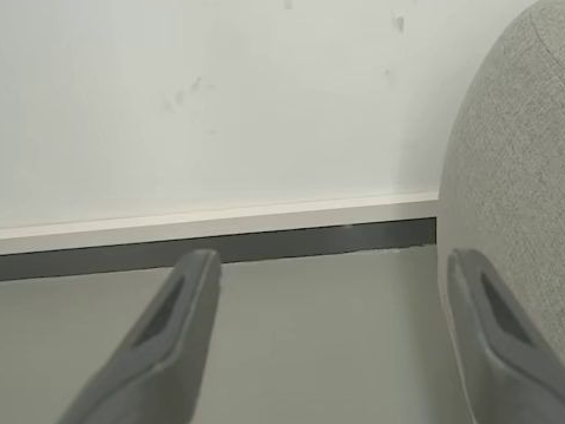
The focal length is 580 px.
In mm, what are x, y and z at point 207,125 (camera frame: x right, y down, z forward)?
(-65, -77, 527)

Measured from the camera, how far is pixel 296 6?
17.99 inches

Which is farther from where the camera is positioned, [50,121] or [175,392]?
[50,121]

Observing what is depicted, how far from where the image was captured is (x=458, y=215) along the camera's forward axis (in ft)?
1.134

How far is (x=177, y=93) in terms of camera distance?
0.510 m

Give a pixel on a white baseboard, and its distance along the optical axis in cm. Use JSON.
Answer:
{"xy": [12, 237], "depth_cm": 61.2}

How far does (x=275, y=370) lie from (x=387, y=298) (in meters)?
0.131

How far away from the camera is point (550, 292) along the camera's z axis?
0.729ft

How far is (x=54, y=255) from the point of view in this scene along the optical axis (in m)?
0.635

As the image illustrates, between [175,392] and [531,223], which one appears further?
[531,223]

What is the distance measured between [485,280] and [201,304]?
0.157ft

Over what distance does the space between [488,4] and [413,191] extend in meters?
0.185

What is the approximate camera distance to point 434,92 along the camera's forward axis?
49.0cm

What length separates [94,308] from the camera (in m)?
0.609

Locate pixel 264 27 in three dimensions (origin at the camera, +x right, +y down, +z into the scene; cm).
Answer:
(-1.3, -14.6, 46.8)

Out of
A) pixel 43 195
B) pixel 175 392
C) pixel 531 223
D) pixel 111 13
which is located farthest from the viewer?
pixel 43 195

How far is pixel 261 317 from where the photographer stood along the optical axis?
1.857 feet

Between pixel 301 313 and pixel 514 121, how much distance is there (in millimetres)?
333
